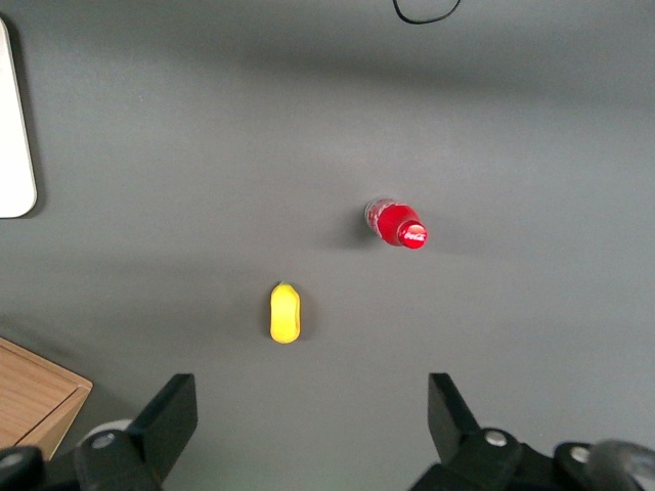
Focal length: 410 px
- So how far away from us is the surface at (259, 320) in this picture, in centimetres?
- 62.4 centimetres
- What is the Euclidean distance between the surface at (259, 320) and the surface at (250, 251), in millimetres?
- 111 millimetres
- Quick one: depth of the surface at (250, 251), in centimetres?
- 60.1 centimetres
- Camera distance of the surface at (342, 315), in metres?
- 0.630 metres
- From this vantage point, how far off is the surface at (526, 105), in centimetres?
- 58.6 centimetres
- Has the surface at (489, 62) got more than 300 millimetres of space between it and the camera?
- yep
